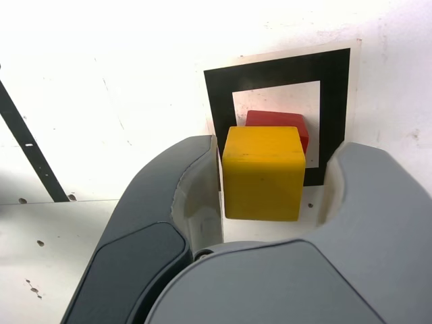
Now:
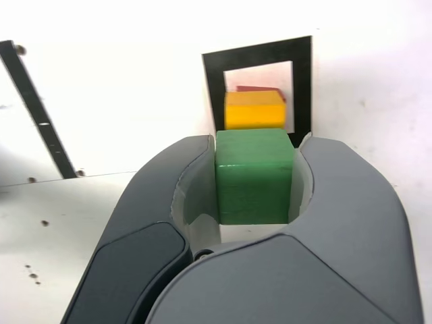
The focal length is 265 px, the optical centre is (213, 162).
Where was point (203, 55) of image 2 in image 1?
[205, 72]
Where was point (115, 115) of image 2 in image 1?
[104, 139]
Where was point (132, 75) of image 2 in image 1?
[121, 95]
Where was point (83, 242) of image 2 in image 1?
[80, 264]
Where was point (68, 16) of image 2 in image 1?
[42, 24]
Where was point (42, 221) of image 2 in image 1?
[37, 241]
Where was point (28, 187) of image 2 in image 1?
[20, 207]
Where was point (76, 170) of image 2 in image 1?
[67, 194]
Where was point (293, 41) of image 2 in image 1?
[322, 55]
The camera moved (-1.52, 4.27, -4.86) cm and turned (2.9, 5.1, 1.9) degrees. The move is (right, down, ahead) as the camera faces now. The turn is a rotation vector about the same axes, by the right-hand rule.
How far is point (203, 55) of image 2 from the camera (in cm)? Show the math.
Same point in image 1: (205, 72)
Lens distortion: small
With the camera's turn undone = (205, 72) rotated by (-2.9, -5.1, -1.9) degrees = (179, 87)
Disparity in y = 87 - 55 = 32 px
Pixels from centre = 87 - 162 = -75 px
Depth = (focal length * move down - pixels from centre * move ahead) / disparity = (265 * 4.27 - (-75) * (-4.86)) / 32 = (1131.55 - 364.5) / 32 = 767.05 / 32 = 24.0 cm
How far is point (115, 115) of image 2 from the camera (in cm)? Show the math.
Same point in image 1: (104, 139)
Lens distortion: small
With the camera's turn undone = (104, 139) rotated by (-2.9, -5.1, -1.9) degrees = (75, 156)
Disparity in y = 156 - 115 = 41 px
Pixels from centre = 156 - 162 = -6 px
Depth = (focal length * move down - pixels from centre * move ahead) / disparity = (265 * 4.27 - (-6) * (-4.86)) / 41 = (1131.55 - 29.16) / 41 = 1102.39 / 41 = 26.9 cm
